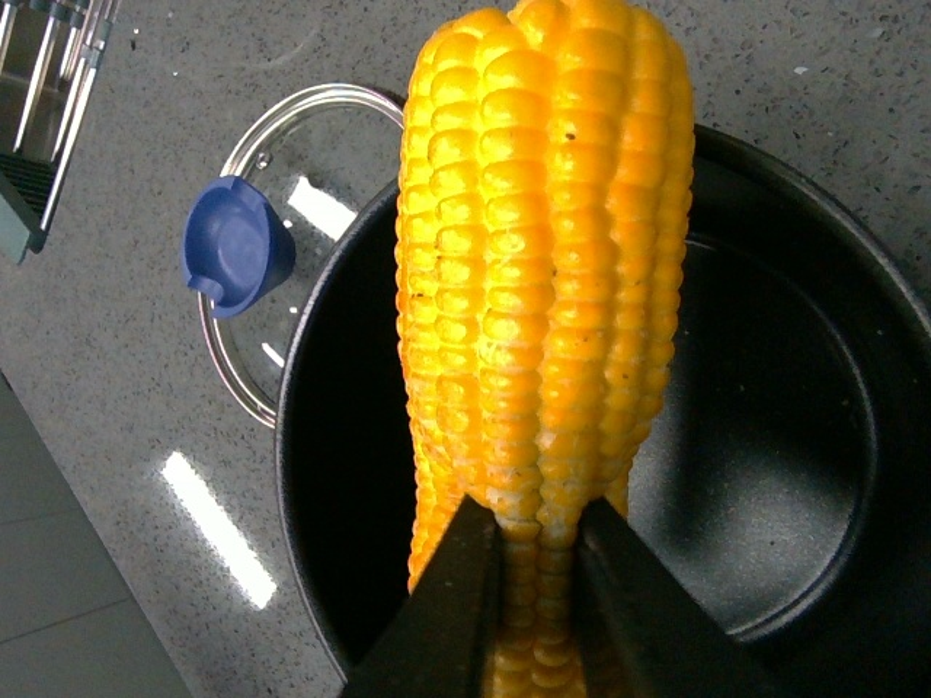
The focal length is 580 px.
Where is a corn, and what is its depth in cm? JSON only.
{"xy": [544, 202], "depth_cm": 8.1}
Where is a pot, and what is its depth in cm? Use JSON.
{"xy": [780, 483], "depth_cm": 18.0}
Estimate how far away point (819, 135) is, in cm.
17.4
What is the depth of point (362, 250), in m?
0.17
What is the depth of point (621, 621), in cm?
6.8
